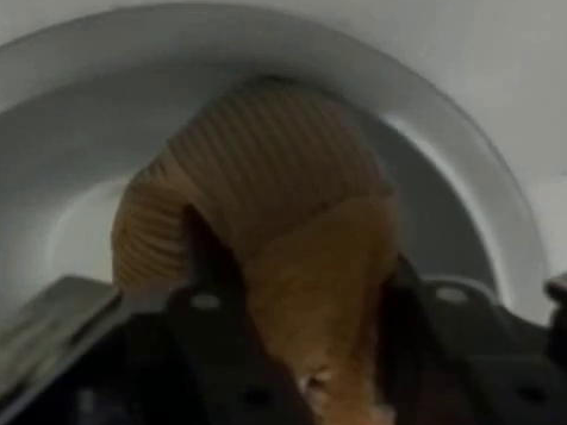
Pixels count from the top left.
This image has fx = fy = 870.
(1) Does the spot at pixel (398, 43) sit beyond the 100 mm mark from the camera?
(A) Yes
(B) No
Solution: A
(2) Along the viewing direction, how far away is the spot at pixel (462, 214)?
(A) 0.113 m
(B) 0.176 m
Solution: B
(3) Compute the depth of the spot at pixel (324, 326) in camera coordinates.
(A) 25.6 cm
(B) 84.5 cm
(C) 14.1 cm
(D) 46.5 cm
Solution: C
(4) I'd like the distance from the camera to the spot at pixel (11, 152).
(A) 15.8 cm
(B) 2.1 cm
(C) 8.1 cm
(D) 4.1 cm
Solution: A
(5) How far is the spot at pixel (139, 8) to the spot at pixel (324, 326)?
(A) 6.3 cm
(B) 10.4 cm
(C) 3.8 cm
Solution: A
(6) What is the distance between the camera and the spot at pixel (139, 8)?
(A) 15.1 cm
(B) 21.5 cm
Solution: A
